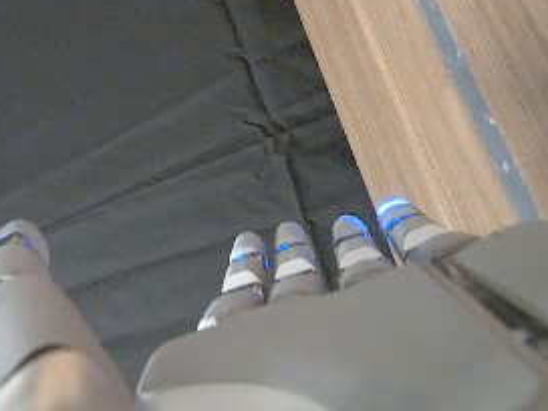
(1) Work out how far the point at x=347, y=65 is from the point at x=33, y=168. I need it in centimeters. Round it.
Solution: 52 centimeters
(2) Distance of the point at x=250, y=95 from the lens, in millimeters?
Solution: 635 millimeters
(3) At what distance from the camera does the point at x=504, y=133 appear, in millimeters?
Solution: 246 millimeters
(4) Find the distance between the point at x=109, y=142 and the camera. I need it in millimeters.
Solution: 661 millimeters
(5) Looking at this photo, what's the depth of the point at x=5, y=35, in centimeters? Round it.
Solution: 71 centimeters
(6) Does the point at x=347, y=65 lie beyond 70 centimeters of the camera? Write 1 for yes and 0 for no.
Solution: 0
